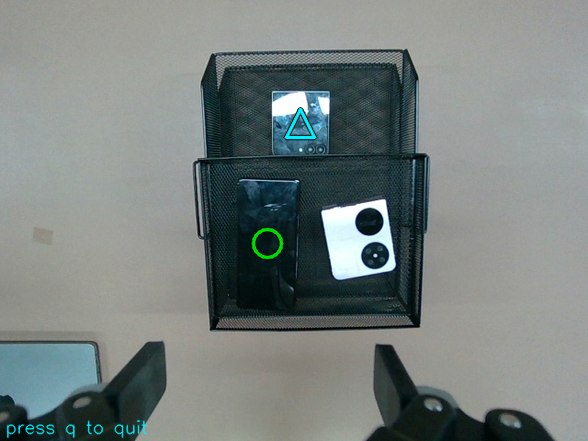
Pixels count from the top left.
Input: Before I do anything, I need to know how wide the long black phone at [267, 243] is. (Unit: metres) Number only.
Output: 0.069
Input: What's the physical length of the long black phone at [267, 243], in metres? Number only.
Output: 0.152
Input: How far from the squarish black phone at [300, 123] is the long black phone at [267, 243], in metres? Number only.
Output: 0.203
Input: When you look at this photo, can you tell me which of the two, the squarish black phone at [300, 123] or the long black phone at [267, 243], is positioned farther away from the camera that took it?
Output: squarish black phone
